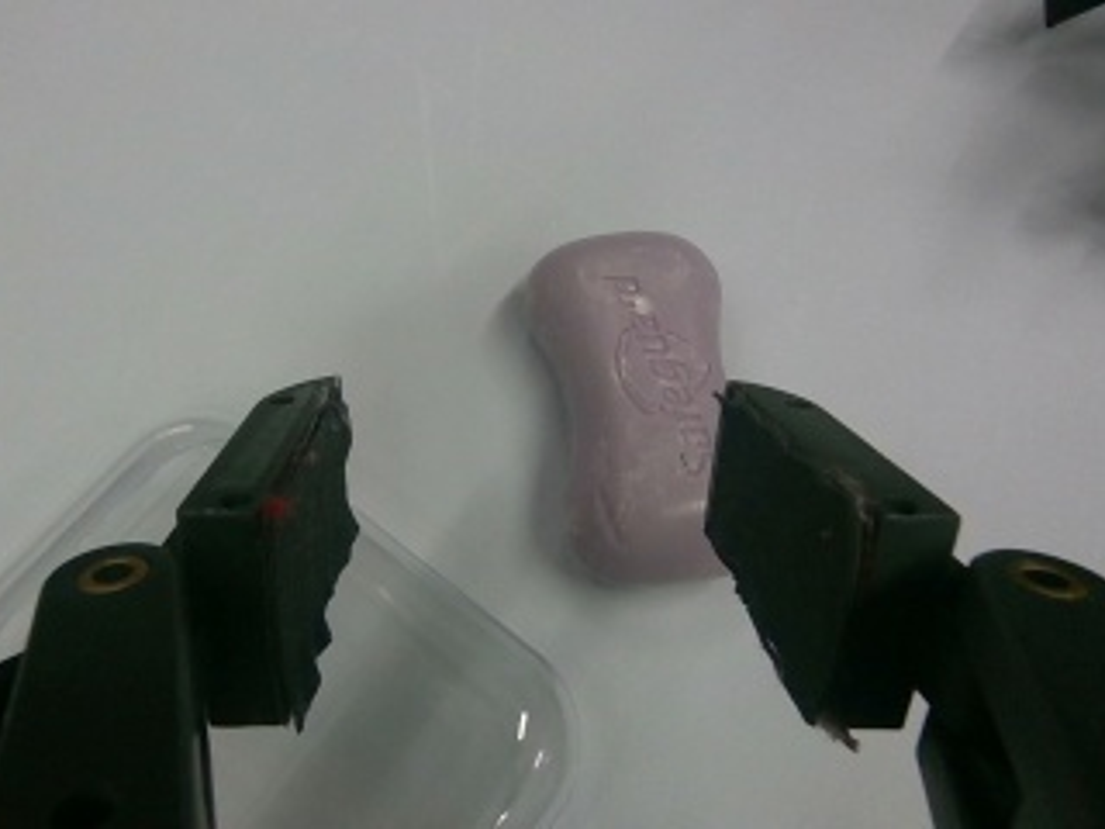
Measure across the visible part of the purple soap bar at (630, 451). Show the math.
Real size ~ 8.7 cm
Endpoints: (622, 236), (635, 578)
Size in pixels = sqrt((635 - 622)**2 + (578 - 236)**2) = 342 px
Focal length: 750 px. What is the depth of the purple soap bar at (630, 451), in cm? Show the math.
Depth = focal length * real size / size in pixels = 750 * 8.7 / 342 = 19.1 cm
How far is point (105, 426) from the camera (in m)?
0.21
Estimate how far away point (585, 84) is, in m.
0.25
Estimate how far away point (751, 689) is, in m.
0.18
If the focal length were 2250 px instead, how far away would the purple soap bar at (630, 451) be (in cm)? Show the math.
Depth = focal length * real size / size in pixels = 2250 * 8.7 / 342 = 57.2 cm
